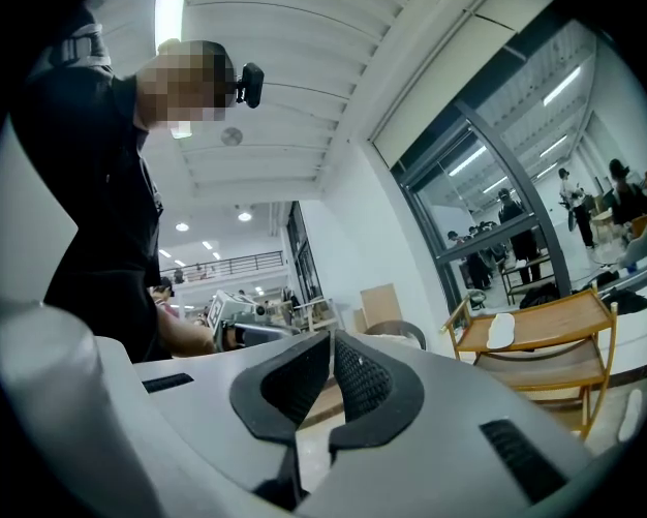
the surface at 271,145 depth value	163cm.
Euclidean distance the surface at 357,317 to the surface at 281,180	236cm.
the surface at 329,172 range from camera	206cm.
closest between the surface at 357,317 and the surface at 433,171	The surface at 433,171.
